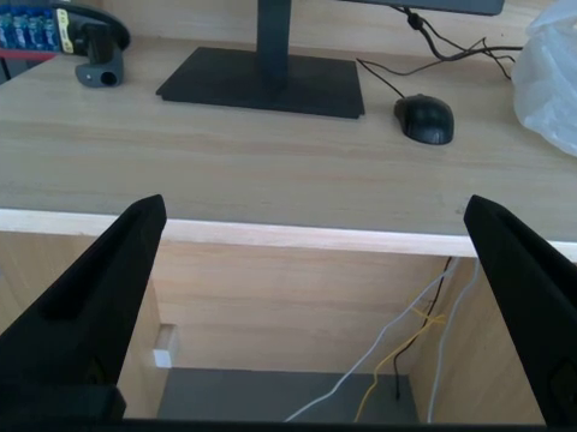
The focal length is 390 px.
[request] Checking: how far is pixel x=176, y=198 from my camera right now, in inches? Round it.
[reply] 11
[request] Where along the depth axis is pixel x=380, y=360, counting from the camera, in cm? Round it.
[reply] 108
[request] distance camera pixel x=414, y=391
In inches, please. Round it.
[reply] 43
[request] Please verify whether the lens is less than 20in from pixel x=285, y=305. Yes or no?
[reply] No.
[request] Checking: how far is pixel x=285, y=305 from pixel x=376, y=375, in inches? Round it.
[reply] 15
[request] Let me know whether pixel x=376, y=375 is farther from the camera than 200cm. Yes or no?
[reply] No.
